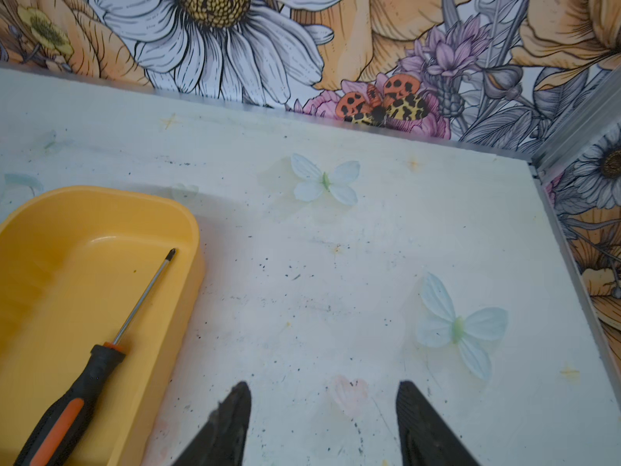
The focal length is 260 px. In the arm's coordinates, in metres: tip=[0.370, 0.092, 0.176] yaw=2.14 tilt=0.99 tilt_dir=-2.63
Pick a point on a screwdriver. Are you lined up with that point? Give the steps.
Screwdriver: at (52, 440)
Where the gripper would land if it went straight down: (305, 398)
Offset right in the picture ≈ -0.181 m
Offset up in the picture ≈ -0.024 m
Picture right, in the arm's axes = (cos(yaw), sin(yaw)) = (cos(2.14), sin(2.14)) = (-0.539, 0.842)
Picture up, in the arm's axes = (-sin(yaw), cos(yaw)) = (-0.842, -0.539)
Move = offset right * picture right + offset up * picture up = -0.181 * (-0.539, 0.842) + (-0.024) * (-0.842, -0.539) = (0.118, -0.139) m
New position = tip + move = (0.370, 0.092) + (0.118, -0.139) = (0.488, -0.047) m
Distance to move = sqrt(0.118^2 + (-0.139)^2) = 0.182 m
Lined up (within 0.02 m)? 0.182 >= 0.02, so no
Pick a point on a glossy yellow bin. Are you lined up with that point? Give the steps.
Glossy yellow bin: at (55, 279)
Where the gripper would land if it went straight down: (305, 398)
Offset right in the picture ≈ -0.248 m
Offset up in the picture ≈ 0.096 m
Picture right, in the arm's axes = (cos(yaw), sin(yaw)) = (cos(2.14), sin(2.14)) = (-0.539, 0.842)
Picture up, in the arm's axes = (-sin(yaw), cos(yaw)) = (-0.842, -0.539)
Move = offset right * picture right + offset up * picture up = -0.248 * (-0.539, 0.842) + 0.096 * (-0.842, -0.539) = (0.053, -0.261) m
New position = tip + move = (0.370, 0.092) + (0.053, -0.261) = (0.423, -0.169) m
Distance to move = sqrt(0.053^2 + (-0.261)^2) = 0.266 m
Lined up (within 0.02 m)? 0.266 >= 0.02, so no
